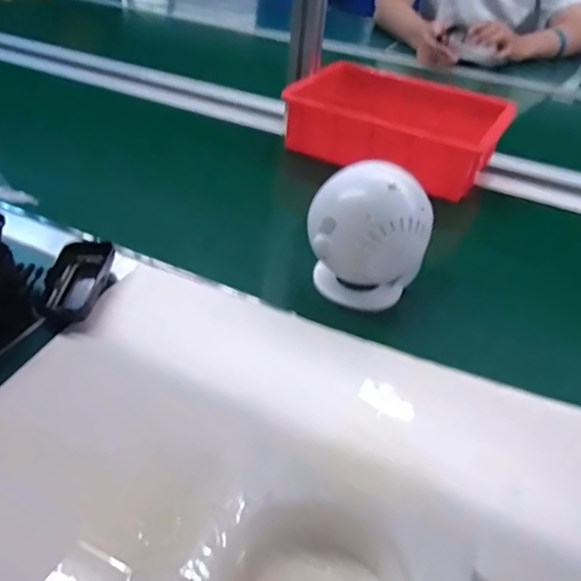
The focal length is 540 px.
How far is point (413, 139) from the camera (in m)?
0.74
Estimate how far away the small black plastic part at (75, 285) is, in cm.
52.5
